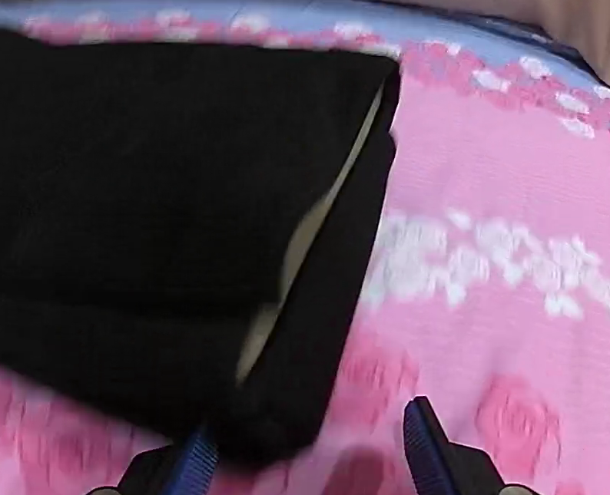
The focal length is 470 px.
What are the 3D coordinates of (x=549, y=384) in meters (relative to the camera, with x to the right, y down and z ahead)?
(0.089, 0.048, 0.152)

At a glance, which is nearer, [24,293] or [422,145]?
[24,293]

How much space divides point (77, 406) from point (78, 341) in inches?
0.90

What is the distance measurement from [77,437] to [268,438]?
58mm

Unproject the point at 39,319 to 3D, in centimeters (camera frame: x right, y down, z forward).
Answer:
(-8.0, 2.0, 12.7)

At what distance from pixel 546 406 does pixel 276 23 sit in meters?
0.417

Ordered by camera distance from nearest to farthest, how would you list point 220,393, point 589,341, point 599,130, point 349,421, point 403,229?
point 220,393 → point 349,421 → point 589,341 → point 403,229 → point 599,130

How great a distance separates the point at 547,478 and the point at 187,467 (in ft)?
0.368

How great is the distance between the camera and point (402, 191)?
22.8cm

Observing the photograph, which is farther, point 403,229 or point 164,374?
point 403,229

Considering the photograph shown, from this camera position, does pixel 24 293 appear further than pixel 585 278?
No

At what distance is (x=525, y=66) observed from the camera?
1.393ft

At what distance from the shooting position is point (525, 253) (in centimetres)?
20.3

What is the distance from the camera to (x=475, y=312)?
0.173 meters

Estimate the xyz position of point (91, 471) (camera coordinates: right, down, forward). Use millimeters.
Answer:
(-61, 62, 115)

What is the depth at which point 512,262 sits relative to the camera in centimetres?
19.7

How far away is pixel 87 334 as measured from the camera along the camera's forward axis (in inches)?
4.86

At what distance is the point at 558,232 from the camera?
0.223m

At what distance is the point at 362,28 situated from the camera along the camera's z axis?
0.440m

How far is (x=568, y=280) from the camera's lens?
7.62 inches

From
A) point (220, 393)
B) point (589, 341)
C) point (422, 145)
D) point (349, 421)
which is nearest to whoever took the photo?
point (220, 393)

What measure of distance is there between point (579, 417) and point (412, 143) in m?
0.179

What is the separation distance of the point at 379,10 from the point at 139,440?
488 mm
